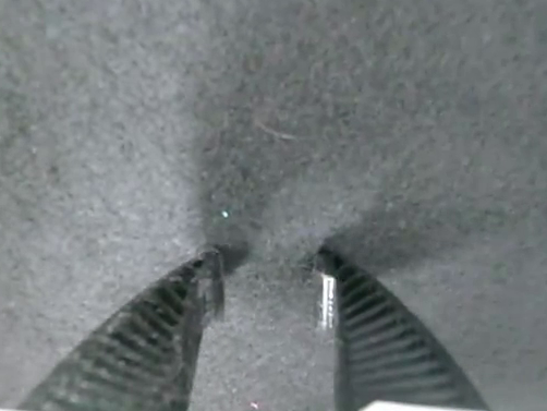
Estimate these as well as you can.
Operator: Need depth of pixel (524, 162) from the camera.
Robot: It's about 11.9 cm away.
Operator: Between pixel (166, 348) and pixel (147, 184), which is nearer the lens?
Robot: Pixel (166, 348) is nearer the lens.
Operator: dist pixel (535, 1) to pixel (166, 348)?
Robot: The distance is about 10.0 cm.
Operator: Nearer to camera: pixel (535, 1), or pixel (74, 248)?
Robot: Pixel (535, 1), it seems.
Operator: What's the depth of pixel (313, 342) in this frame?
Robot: 15.2 cm.
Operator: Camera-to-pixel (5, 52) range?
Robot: Roughly 10.5 cm.
